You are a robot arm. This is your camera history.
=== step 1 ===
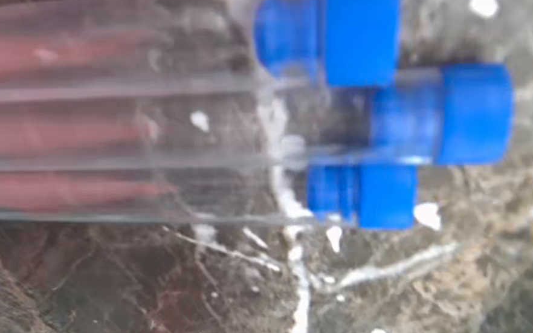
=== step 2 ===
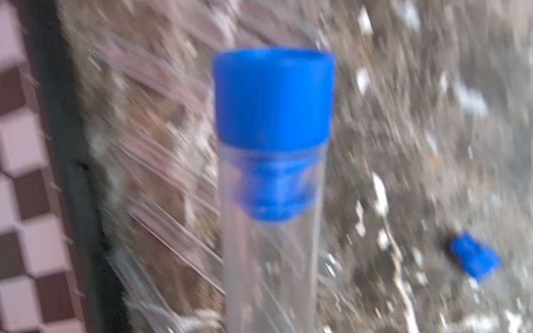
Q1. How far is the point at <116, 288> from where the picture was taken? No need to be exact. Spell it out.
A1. two hundred sixty-three millimetres

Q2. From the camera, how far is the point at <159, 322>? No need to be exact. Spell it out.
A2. two hundred fifty-nine millimetres

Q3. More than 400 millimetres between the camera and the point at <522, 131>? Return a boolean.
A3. false

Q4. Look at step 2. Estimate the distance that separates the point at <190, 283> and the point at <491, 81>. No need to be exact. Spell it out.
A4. one hundred ninety-eight millimetres

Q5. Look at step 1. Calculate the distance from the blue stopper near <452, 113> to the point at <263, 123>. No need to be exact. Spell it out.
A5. thirty-six millimetres

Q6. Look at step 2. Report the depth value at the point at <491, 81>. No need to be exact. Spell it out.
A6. two hundred nine millimetres

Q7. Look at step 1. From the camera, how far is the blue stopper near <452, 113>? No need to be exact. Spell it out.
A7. sixty-six millimetres

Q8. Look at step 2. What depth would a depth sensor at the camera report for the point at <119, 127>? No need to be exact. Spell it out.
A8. two hundred seventy-three millimetres

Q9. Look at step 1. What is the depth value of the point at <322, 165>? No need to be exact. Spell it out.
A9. eighty-one millimetres

